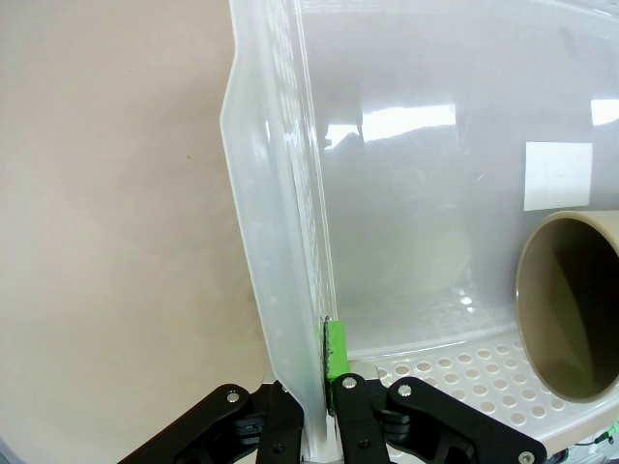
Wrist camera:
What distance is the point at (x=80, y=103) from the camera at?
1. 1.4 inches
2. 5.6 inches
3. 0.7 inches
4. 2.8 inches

2.

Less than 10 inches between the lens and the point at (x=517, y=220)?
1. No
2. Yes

2.

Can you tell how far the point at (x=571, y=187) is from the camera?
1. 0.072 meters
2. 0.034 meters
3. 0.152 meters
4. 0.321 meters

3.

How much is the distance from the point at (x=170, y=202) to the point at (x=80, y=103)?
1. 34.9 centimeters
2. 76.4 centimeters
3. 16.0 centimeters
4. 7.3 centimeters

4.

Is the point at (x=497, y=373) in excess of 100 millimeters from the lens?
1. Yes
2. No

1.

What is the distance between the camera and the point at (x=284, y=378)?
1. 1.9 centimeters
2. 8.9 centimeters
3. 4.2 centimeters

2.

